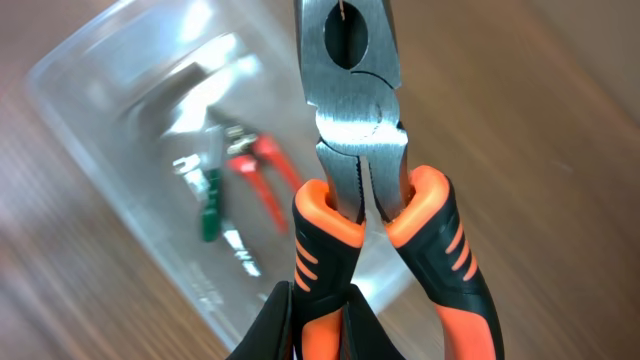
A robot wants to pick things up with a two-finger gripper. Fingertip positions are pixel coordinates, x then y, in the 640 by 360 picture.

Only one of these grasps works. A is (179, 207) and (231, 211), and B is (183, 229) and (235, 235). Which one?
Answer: B

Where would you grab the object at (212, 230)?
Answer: [[190, 234], [231, 227]]

